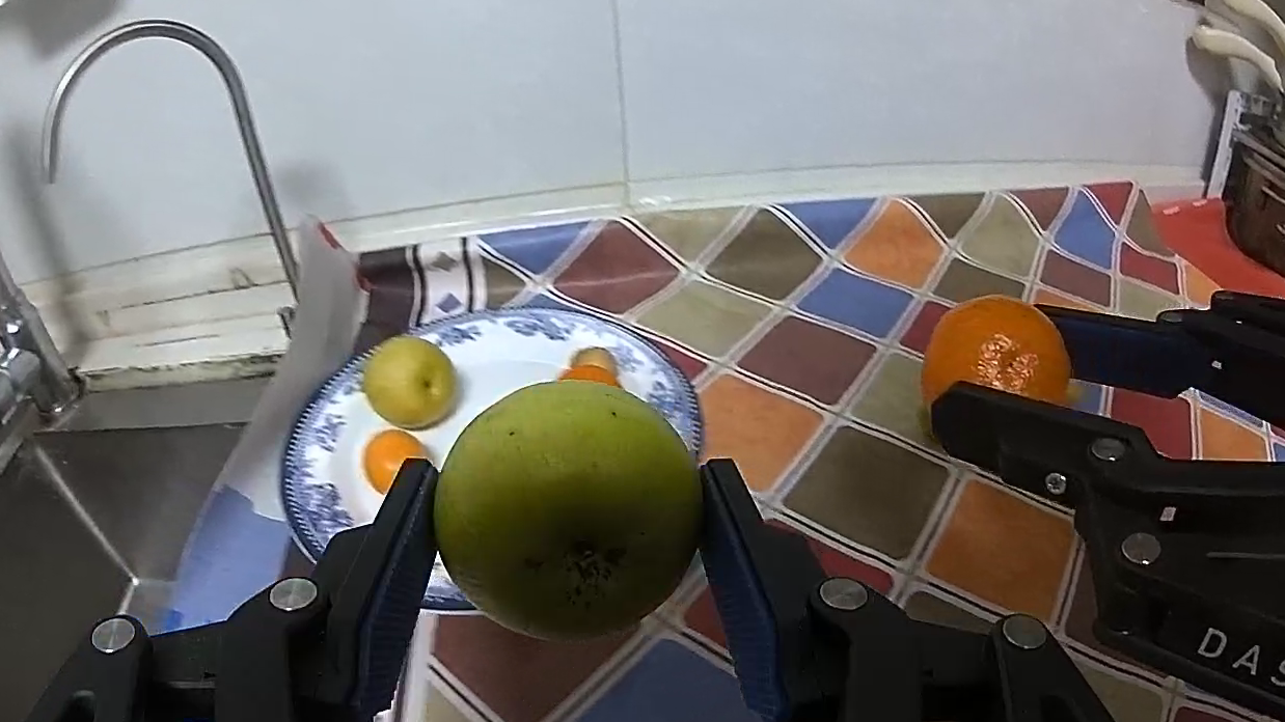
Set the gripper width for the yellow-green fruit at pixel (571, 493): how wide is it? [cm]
4.6 cm
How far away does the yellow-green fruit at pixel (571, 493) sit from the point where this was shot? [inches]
3.8 in
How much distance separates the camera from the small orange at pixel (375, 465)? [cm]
28.2 cm
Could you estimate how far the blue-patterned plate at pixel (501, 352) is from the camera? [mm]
382 mm
